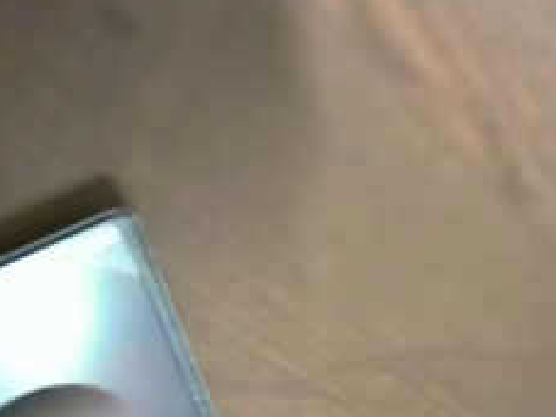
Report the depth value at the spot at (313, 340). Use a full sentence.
The spot at (313, 340) has a depth from the camera of 0.232 meters.

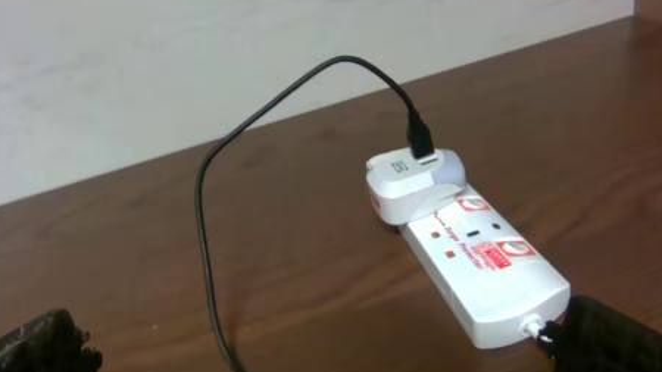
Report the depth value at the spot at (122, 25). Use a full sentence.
The spot at (122, 25) has a depth from the camera of 0.513 meters.

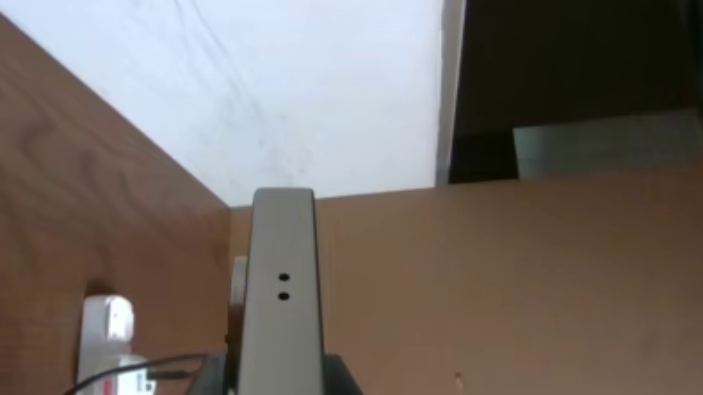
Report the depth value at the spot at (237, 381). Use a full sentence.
The spot at (237, 381) has a depth from the camera of 0.078 meters.

